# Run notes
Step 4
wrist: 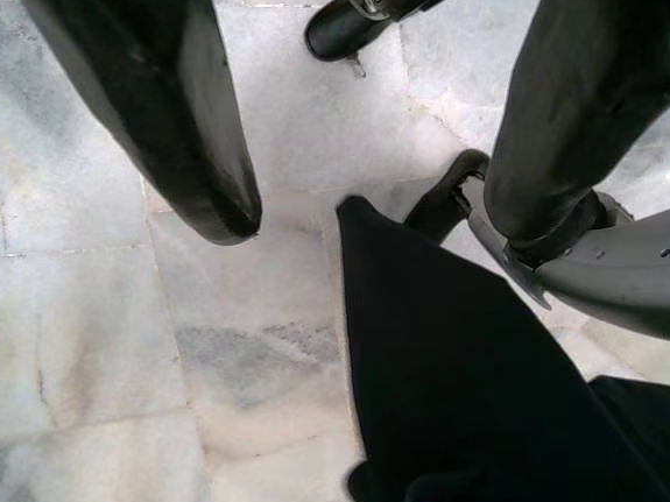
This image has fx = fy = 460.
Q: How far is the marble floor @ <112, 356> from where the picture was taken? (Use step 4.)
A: Approximately 27.3 in.
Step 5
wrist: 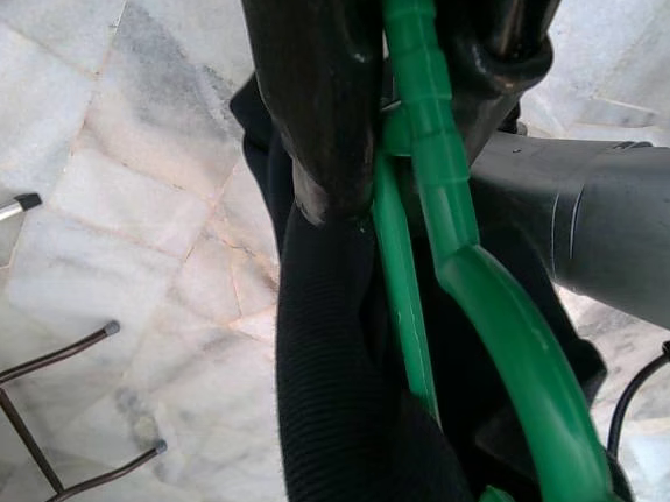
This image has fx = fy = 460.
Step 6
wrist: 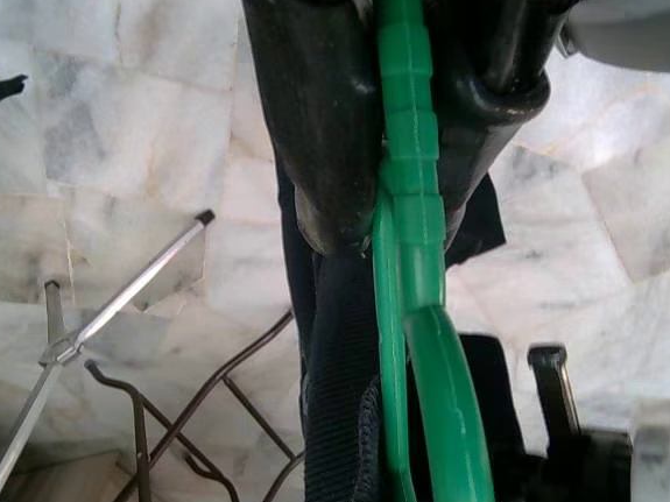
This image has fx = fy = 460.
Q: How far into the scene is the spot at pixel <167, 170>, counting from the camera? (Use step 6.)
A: Approximately 37.1 in.
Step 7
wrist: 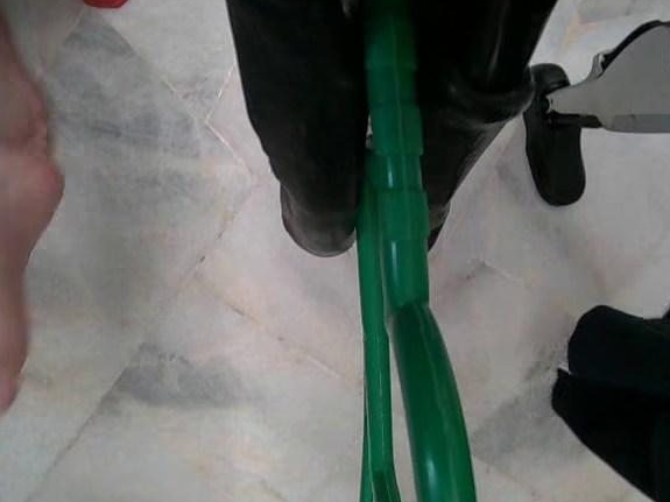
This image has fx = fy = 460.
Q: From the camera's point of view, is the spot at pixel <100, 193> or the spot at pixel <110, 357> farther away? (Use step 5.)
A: The spot at pixel <110, 357>.
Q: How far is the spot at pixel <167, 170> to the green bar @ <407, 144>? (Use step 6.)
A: Approximately 37.8 in.
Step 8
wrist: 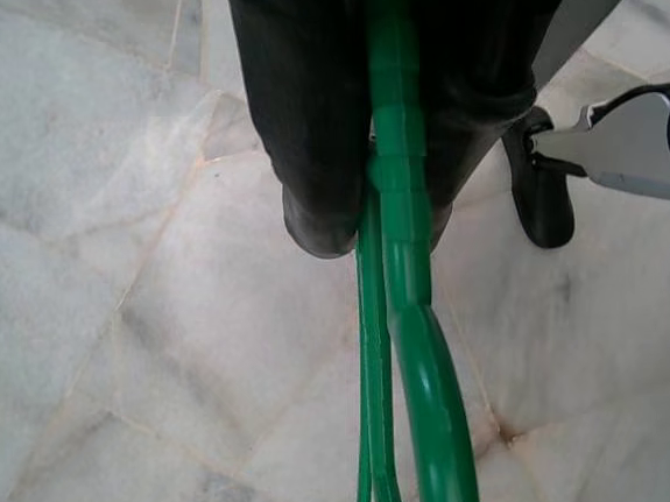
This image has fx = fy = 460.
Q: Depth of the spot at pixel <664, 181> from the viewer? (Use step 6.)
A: Approximately 35.8 in.
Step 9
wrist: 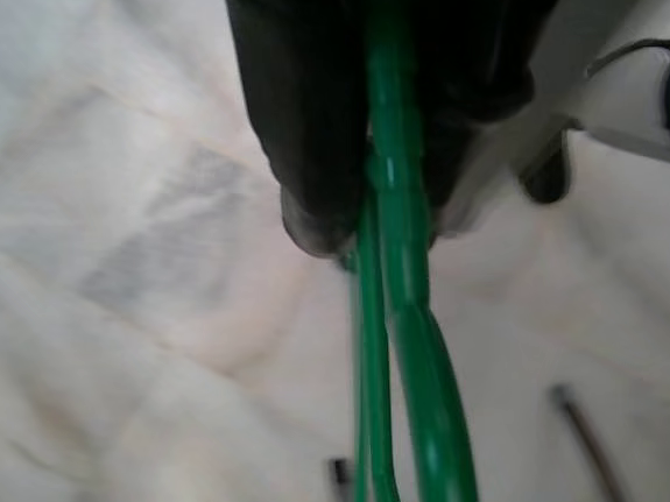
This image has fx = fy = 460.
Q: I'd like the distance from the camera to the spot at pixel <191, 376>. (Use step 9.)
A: Approximately 23.3 in.
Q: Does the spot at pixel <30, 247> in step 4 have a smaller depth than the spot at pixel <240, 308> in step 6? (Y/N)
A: Y.
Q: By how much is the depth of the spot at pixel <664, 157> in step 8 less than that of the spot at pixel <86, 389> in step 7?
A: 12.2 in.
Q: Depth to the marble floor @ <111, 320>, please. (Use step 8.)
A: Approximately 23.8 in.
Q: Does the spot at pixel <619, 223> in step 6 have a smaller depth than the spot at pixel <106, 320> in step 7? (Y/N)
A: N.
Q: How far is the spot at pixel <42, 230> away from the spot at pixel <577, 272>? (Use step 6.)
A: Approximately 47.5 in.
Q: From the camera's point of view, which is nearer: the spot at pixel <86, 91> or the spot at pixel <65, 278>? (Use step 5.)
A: The spot at pixel <86, 91>.
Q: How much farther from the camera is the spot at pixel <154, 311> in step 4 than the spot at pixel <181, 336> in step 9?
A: 3.6 in.
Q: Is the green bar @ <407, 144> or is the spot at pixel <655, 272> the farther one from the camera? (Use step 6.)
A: The spot at pixel <655, 272>.
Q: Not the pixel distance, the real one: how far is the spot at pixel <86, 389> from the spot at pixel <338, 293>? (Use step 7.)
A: Approximately 14.5 in.
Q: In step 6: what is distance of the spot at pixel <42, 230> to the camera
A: Approximately 40.8 in.
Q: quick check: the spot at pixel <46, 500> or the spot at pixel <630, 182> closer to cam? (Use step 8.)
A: The spot at pixel <630, 182>.
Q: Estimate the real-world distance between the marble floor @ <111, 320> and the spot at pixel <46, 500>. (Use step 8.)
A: Approximately 9.6 in.
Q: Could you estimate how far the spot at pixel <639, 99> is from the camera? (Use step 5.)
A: Approximately 30.2 in.
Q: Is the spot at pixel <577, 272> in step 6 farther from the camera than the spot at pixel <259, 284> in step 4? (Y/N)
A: Y.
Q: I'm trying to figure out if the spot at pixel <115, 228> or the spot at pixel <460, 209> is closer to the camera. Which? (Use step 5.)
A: The spot at pixel <460, 209>.
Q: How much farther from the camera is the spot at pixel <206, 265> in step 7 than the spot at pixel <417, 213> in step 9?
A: 22.1 in.
